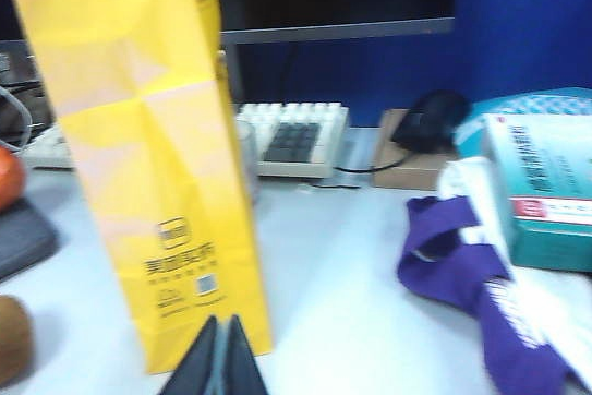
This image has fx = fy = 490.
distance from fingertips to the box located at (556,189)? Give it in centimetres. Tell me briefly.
Looks like 32.6 centimetres.
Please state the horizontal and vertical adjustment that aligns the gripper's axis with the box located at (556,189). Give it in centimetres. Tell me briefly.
You'd move 20.4 centimetres to the right and 13.3 centimetres down.
